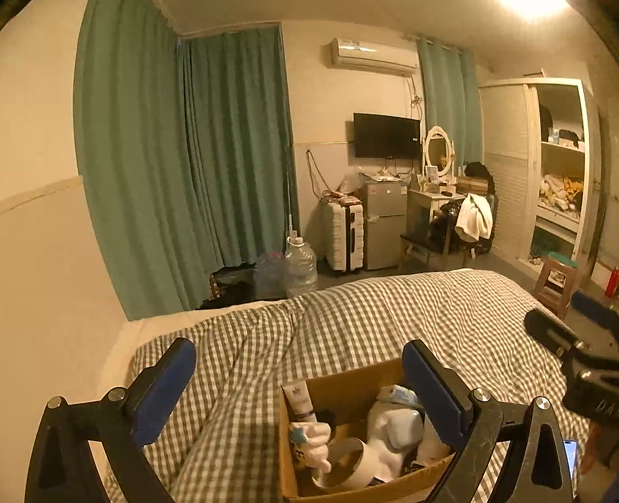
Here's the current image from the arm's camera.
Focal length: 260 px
Input: Tell me the distance between the surface at (385, 110) and the surface at (175, 96). I need it in m. Round it. Digits only.
Output: 2.0
Input: Estimate how far the surface at (232, 128) lies from the surface at (287, 288) in the physical scene. I need it in m. Round it. Digits only.
Output: 1.5
Input: Along the viewing direction, how far away is the surface at (175, 96), in m? Round it. Digits only.
Output: 1.7
Input: Need depth of the surface at (232, 128) from the camera. I need it in m. Round it. Digits only.
Output: 2.1
Input: How far does the camera sit from the surface at (491, 203), in m? Round it. Digits only.
Output: 2.2
Input: Is the surface at (287, 288) or is the surface at (285, 162) the farther one from the camera?
Output: surface at (285, 162)
Input: the depth at the surface at (385, 110), in m? Round it. Digits only.
Output: 2.2
